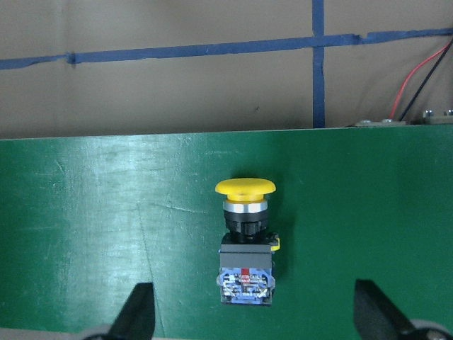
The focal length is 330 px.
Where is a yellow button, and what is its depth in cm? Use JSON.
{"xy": [241, 190], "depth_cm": 21.0}
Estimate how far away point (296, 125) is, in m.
0.298
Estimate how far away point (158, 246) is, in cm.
24.7
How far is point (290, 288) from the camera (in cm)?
23.4
